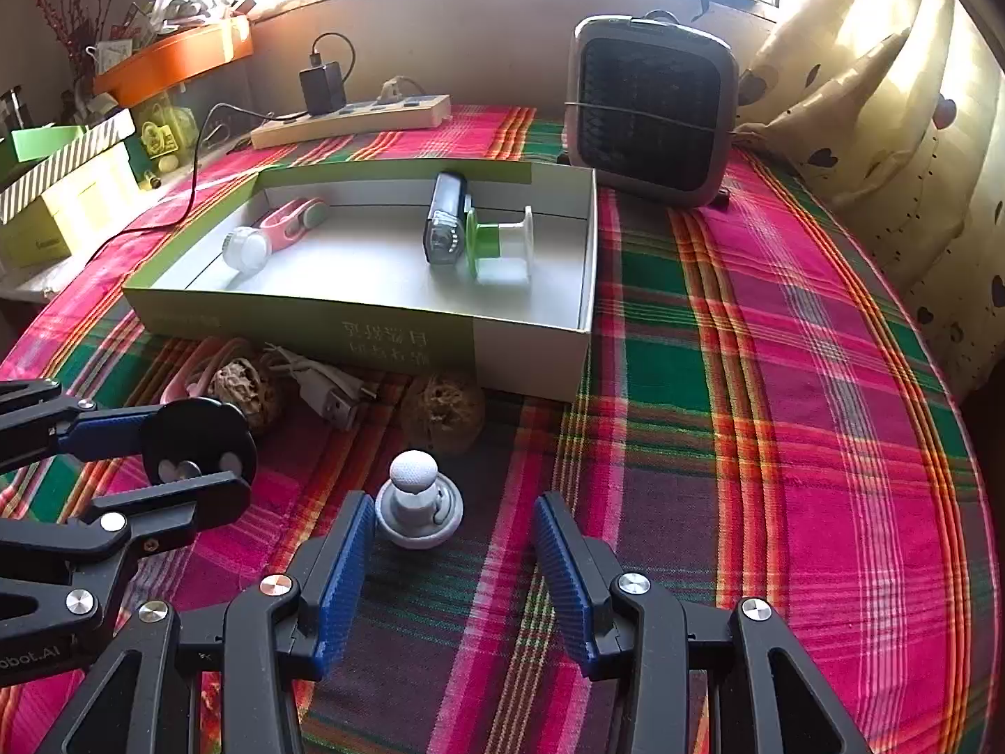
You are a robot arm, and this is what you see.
the small white knob at (412,469) - width: 1.2 centimeters
lens-to-small white knob at (412,469) distance: 10.8 centimeters
